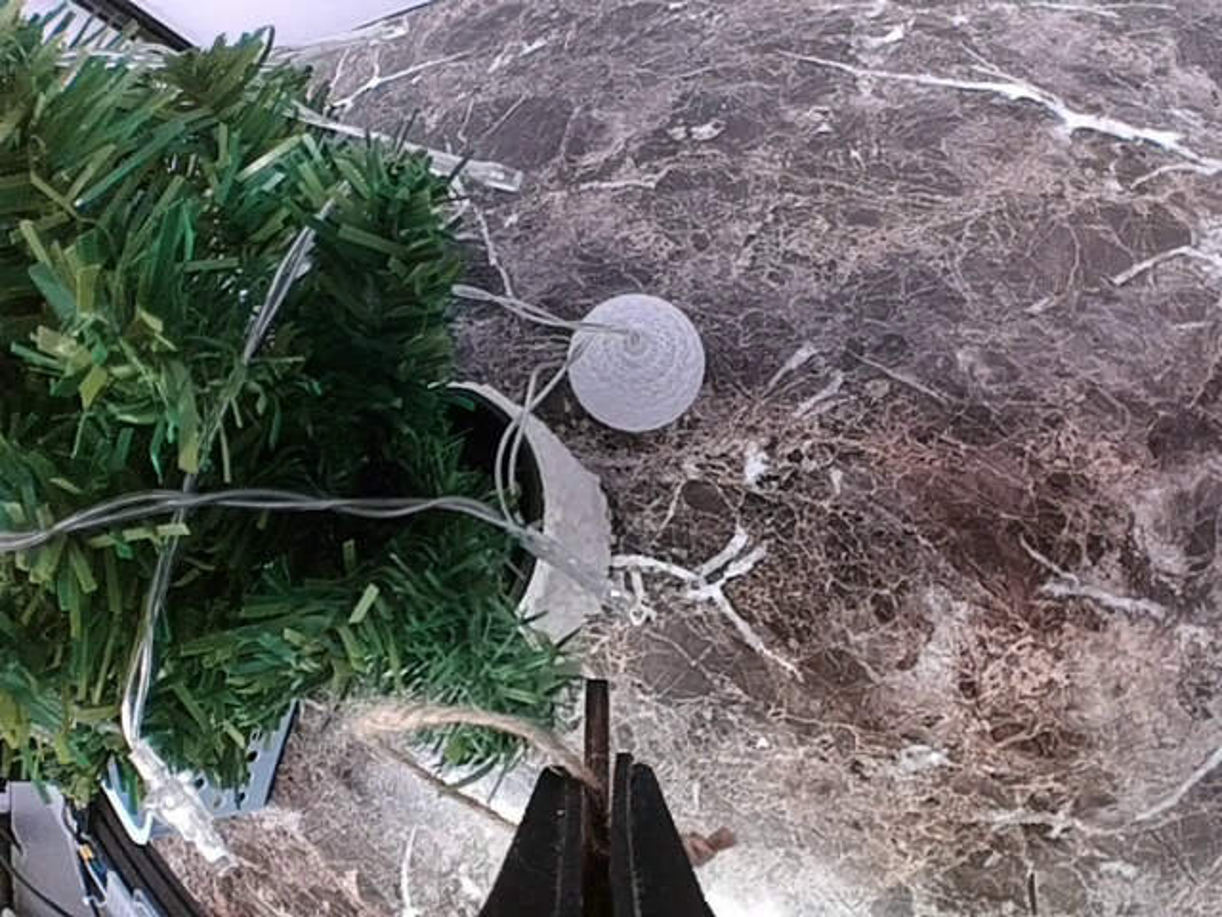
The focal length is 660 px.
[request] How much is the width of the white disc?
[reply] It measures about 1.9 inches.
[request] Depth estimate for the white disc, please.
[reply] The white disc sits about 9.2 inches away.
